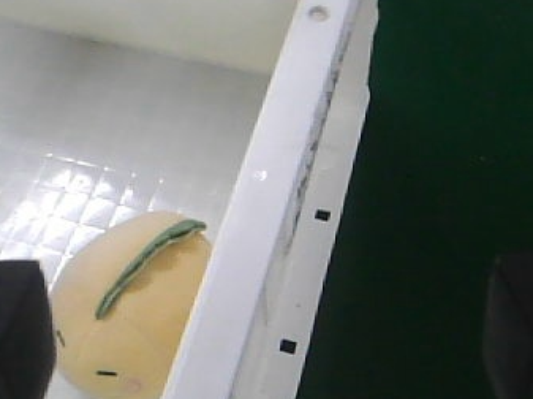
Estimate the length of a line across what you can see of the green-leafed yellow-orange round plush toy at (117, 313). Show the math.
Actual size ~ 8.3 cm
Edges: (88, 394), (154, 212)
Size in the image = sqrt((154 - 88)**2 + (394 - 212)**2) = 194 px
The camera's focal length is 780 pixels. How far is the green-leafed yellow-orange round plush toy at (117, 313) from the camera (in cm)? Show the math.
Distance = focal length * actual size / size in the image = 780 * 8.3 / 194 = 33.4 cm
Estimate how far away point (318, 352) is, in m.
0.355
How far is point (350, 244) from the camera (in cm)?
38.4
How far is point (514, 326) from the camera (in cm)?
9.7
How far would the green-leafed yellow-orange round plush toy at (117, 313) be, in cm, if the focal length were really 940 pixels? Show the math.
Distance = focal length * actual size / size in the image = 940 * 8.3 / 194 = 40.2 cm
